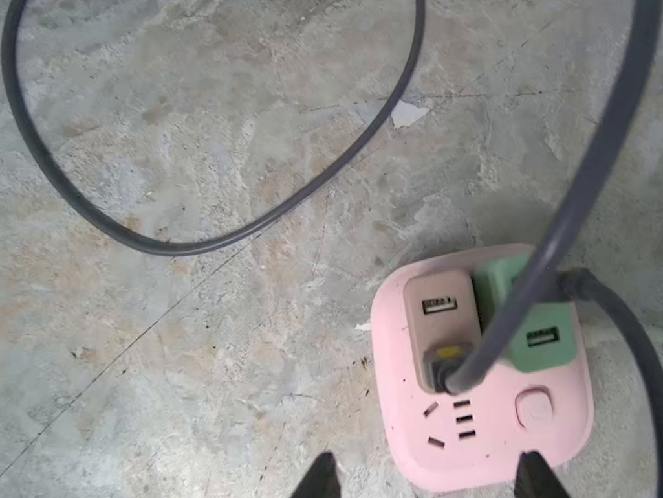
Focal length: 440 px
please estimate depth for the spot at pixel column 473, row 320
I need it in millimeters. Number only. 157
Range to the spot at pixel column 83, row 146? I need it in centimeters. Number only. 27
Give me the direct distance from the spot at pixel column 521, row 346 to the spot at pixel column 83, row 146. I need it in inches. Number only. 10
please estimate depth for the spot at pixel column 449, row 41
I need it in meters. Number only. 0.24
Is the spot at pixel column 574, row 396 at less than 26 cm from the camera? Yep.
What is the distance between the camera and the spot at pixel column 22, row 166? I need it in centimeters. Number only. 27
